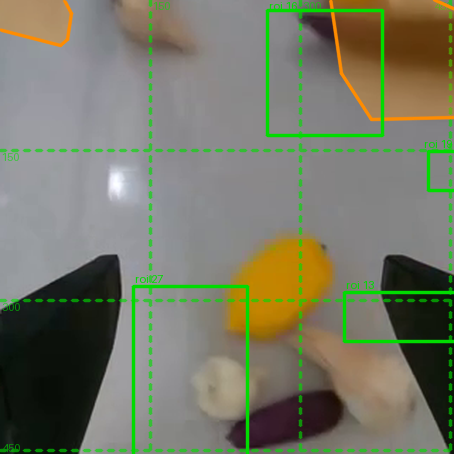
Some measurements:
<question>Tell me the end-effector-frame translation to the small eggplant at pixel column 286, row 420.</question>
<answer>right: 0.027 metres, down: 0.124 metres, forward: 0.082 metres</answer>
